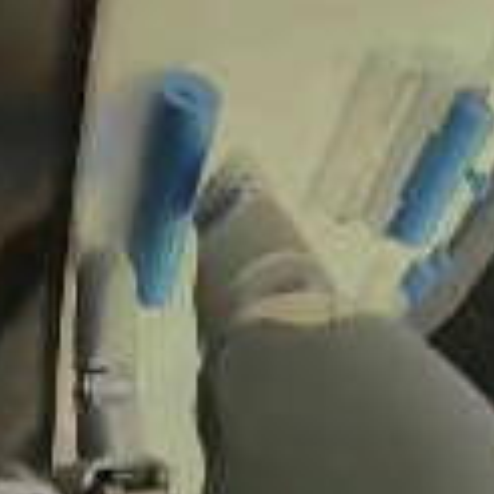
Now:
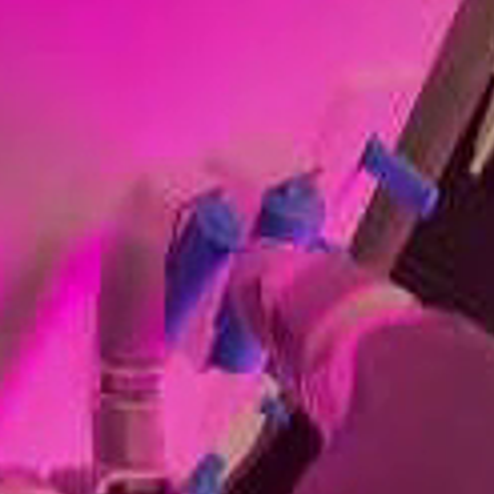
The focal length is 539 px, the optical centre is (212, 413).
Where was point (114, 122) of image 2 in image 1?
out of view
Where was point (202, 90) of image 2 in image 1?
out of view
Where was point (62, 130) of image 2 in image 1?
out of view
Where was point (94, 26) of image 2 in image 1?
out of view
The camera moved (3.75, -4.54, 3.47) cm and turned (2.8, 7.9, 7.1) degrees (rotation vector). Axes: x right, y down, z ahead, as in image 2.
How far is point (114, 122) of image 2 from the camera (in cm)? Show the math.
In image 1: out of view, so can't triangulate
Depth ≈ 11.3 cm
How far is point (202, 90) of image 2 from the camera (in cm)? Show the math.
In image 1: out of view, so can't triangulate
Depth ≈ 13.2 cm
